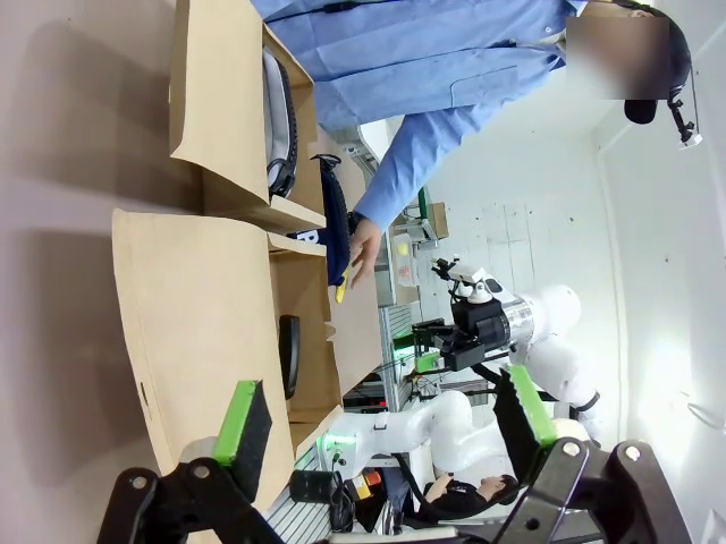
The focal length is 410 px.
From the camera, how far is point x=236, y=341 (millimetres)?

326 mm

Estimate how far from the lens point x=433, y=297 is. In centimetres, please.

314.0 cm

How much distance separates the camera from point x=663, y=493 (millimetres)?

67 mm

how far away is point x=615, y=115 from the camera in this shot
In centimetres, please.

270.0 cm

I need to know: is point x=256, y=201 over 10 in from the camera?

yes

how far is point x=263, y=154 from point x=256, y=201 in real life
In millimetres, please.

50 mm

